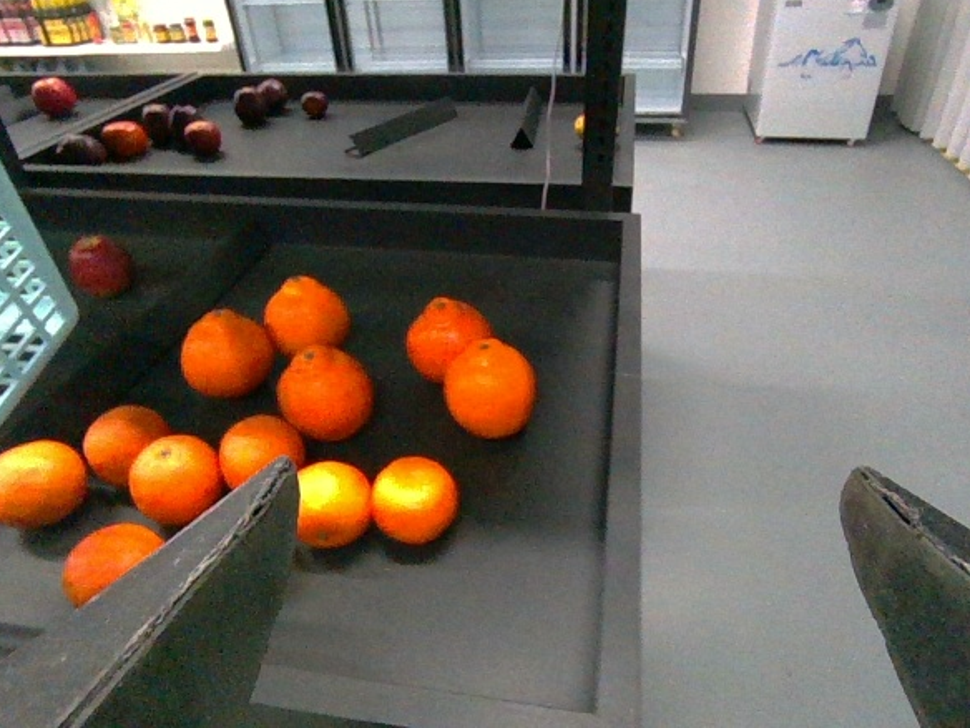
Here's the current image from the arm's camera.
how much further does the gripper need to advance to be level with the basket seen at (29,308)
I'd say 28.8 cm.
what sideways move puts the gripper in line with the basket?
31.5 cm left, approximately.
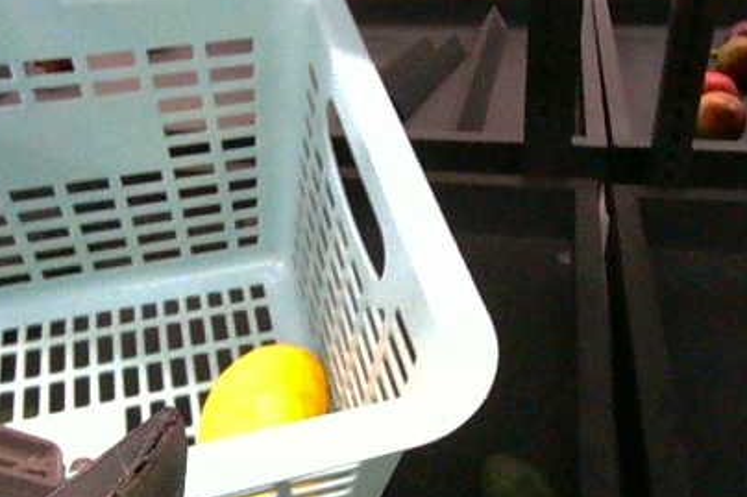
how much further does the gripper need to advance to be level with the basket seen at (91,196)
I'd say 32.4 cm.
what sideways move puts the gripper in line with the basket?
21.0 cm left, approximately.
